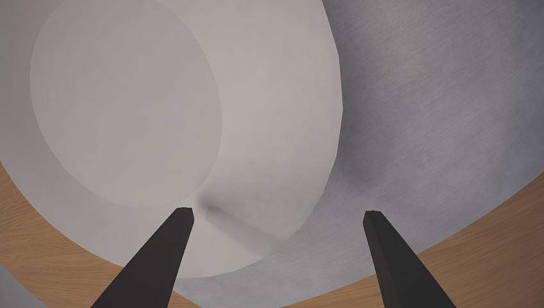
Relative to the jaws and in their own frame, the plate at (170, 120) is 42 millimeters to the left, 39 millimeters up and 8 millimeters forward.
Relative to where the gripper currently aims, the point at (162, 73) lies 42 millimeters to the left and 57 millimeters up.
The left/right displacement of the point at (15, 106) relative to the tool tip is 136 millimeters to the left.
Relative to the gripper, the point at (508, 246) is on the right.
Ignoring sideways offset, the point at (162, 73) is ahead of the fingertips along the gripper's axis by 8 millimeters.
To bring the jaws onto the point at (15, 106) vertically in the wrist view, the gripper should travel 52 millimeters up.
